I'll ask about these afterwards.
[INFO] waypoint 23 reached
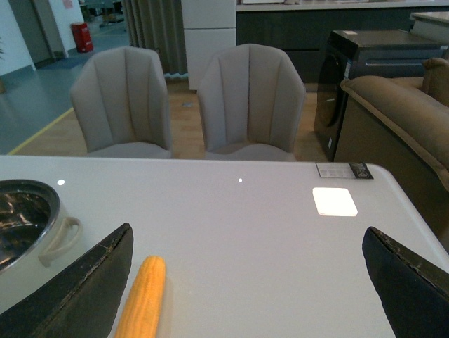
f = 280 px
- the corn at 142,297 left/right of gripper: left
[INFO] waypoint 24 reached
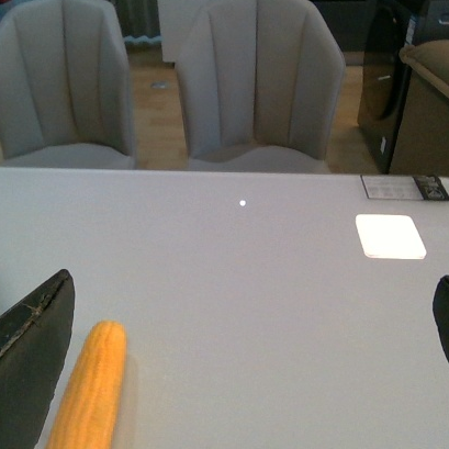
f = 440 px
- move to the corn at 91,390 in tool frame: left 12 cm, down 28 cm, forward 17 cm
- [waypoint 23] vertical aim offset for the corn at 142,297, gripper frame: down 27 cm
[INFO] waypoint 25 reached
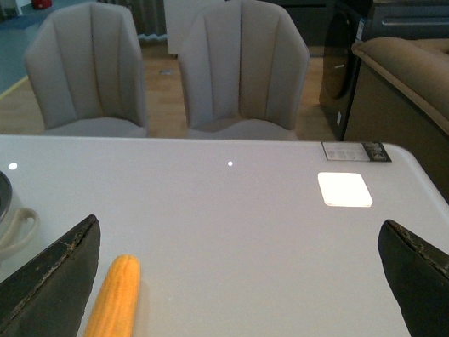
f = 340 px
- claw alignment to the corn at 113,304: left 12 cm, down 27 cm
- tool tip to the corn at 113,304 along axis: 17 cm
